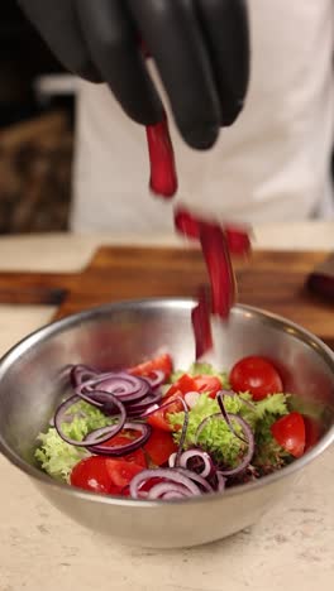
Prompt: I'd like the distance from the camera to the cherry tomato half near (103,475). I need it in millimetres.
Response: Looks like 780 millimetres.

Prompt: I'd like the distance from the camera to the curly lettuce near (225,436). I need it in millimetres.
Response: Looks like 797 millimetres.

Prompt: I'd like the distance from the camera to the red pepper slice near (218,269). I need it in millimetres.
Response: Looks like 811 millimetres.

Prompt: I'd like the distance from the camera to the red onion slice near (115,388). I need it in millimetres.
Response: Looks like 877 millimetres.

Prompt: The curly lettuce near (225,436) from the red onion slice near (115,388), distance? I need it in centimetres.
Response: Somewhere around 11 centimetres.

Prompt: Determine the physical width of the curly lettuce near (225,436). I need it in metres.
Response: Just about 0.06 metres.

